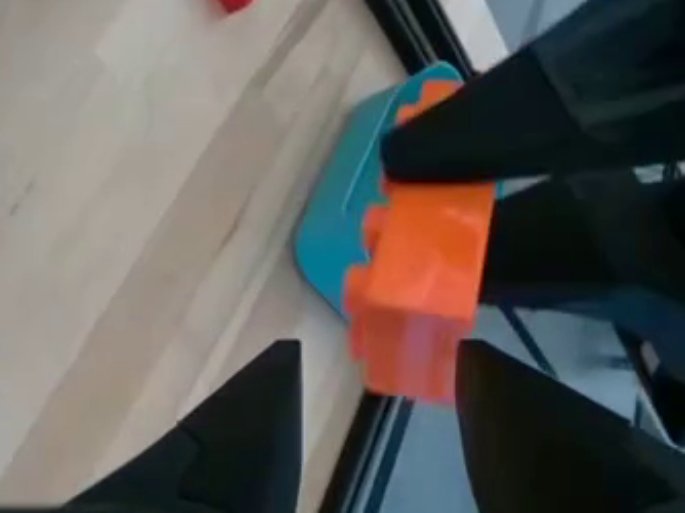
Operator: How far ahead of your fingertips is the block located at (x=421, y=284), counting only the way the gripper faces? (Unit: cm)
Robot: Around 1.5cm.
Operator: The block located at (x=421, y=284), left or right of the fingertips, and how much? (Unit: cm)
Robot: 1.1cm right.
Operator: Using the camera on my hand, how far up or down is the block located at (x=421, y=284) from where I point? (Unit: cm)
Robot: 1.2cm up.
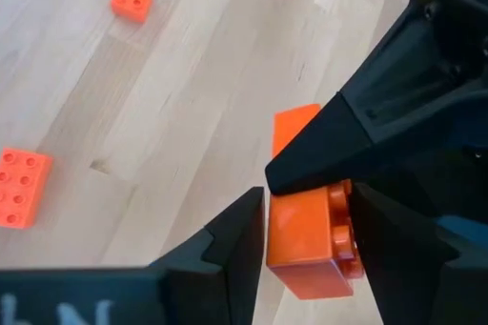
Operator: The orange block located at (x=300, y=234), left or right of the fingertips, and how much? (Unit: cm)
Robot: 0.3cm left.
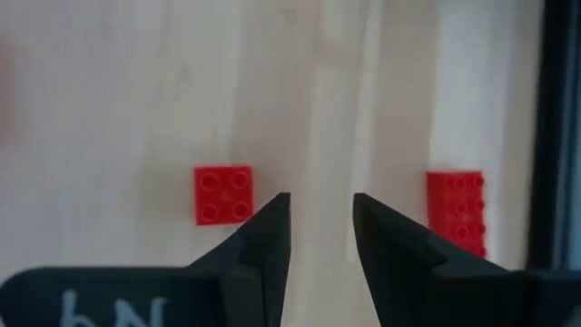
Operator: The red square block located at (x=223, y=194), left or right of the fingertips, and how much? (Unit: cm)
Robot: 4.6cm left.
